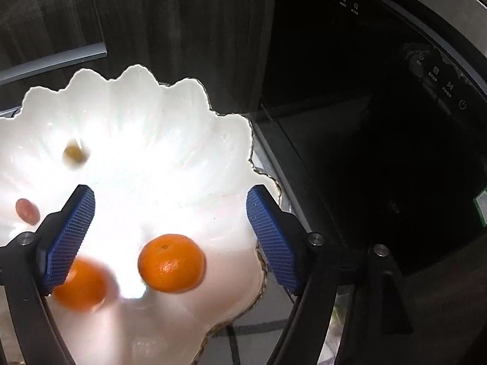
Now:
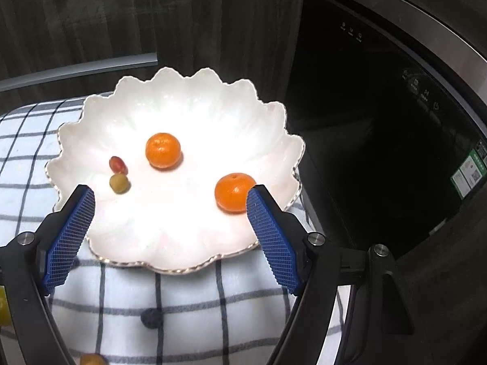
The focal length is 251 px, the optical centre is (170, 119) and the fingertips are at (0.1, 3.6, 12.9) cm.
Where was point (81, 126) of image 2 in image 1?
out of view
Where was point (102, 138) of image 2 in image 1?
[8, 171]
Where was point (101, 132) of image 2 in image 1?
[7, 165]
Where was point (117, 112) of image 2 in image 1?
[26, 136]
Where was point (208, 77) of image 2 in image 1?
[139, 78]
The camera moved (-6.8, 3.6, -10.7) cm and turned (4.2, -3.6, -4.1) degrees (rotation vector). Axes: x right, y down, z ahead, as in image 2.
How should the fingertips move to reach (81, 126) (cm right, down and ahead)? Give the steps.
In image 1: out of view, so can't triangulate
Estimated depth ≈ 32.0 cm
Right of the camera ≈ -12.0 cm
Down from the camera ≈ 0.9 cm
Offset = (right, down, depth) - fingertips = (-12.0, 0.9, 32.0) - (0.1, 3.6, 12.9) = (-12.1, -2.7, 19.1) cm
Between the fingers? no
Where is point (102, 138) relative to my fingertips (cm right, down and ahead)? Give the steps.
In image 1: (8, 171)
Lens distortion: too large to triangulate
Estimated depth ≈ 33.9 cm
Right of the camera ≈ -9.5 cm
Down from the camera ≈ 2.6 cm
Offset = (right, down, depth) - fingertips = (-9.5, 2.6, 33.9) - (0.1, 3.6, 12.9) = (-9.6, -1.0, 21.0) cm
Between the fingers? no
